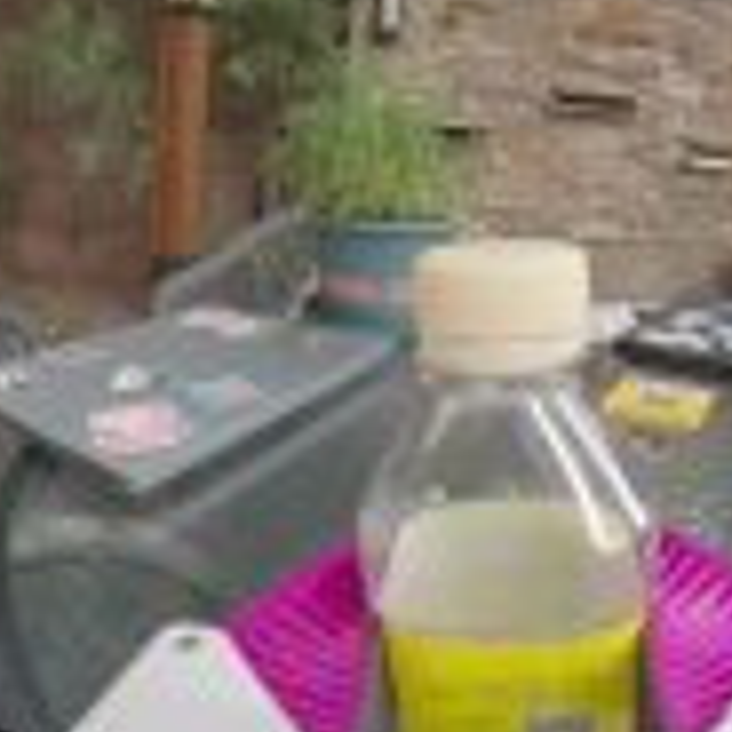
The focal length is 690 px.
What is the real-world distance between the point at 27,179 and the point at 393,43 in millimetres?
1962

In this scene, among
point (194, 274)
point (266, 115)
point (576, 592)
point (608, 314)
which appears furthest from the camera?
point (266, 115)

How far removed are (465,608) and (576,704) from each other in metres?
0.028

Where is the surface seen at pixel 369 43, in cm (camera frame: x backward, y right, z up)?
(-316.5, -2.8, 156.3)

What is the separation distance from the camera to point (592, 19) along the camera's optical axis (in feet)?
10.159

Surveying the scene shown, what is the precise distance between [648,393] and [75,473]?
0.434 metres

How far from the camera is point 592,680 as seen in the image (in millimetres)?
102

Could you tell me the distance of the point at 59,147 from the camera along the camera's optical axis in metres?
3.000

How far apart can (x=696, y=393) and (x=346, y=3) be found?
124.71 inches

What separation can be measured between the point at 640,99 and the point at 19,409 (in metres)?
3.545

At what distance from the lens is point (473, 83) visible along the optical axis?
322.3 cm

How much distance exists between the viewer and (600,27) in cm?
310.9

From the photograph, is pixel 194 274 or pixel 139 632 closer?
pixel 139 632

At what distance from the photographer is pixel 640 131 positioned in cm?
327.8

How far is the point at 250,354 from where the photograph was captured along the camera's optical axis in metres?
0.552

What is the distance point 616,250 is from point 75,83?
2.733 m

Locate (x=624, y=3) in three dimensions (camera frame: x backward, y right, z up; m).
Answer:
(-3.064, 1.291, 1.864)

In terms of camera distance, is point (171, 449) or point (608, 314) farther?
point (608, 314)

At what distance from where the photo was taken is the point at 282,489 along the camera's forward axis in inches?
15.28

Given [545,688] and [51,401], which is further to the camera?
[51,401]

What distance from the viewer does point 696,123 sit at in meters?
3.252

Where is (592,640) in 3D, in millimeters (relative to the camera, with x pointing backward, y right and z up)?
(-99, 33, -44)

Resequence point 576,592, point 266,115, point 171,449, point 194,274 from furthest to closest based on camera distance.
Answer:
1. point 266,115
2. point 194,274
3. point 171,449
4. point 576,592
